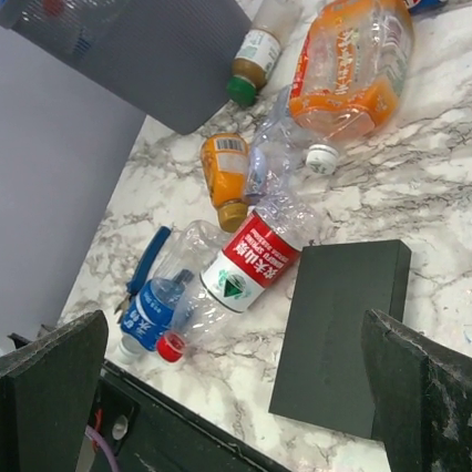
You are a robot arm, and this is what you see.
(1) Does the red cap at pixel column 170, row 345 measure less than 0.6 in in width?
Solution: No
(2) To get to the red cap at pixel column 170, row 345 in this view, which way must the bottle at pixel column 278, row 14 slide, left or right?
Solution: Left
(3) If the robot picked up the red cap at pixel column 170, row 345 and carried it over to the bottle, would it move up or down in the image?
Solution: Up
